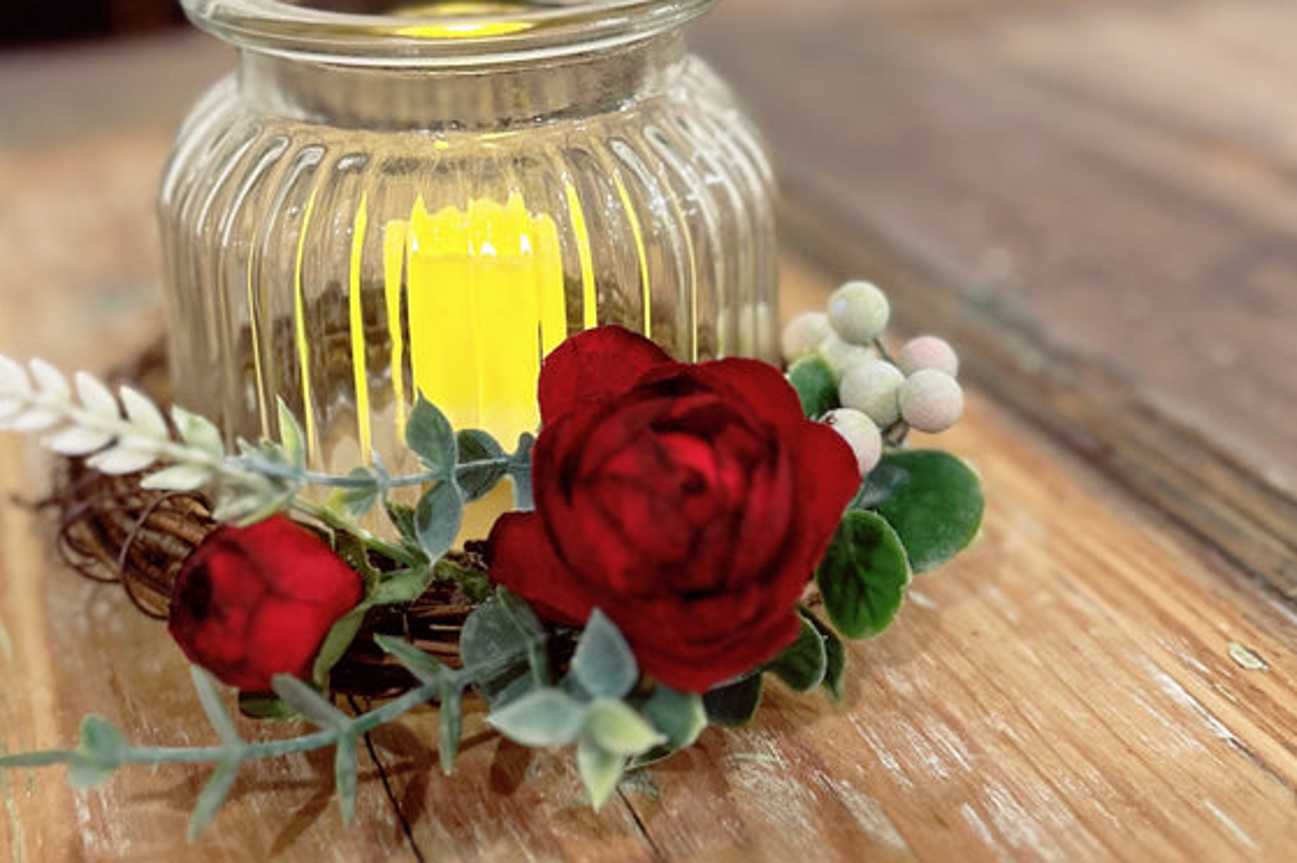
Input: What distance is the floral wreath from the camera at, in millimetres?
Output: 349 mm.
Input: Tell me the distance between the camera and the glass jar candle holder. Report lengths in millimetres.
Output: 413 mm.
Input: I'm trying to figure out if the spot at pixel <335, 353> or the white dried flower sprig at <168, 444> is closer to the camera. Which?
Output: The white dried flower sprig at <168, 444>.
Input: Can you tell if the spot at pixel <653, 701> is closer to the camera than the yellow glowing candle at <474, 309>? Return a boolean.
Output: True
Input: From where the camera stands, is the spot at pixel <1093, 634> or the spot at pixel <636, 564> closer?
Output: The spot at pixel <636, 564>.
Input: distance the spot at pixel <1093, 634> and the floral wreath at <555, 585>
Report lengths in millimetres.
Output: 109 mm.
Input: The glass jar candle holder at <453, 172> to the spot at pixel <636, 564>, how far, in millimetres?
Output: 102 mm.
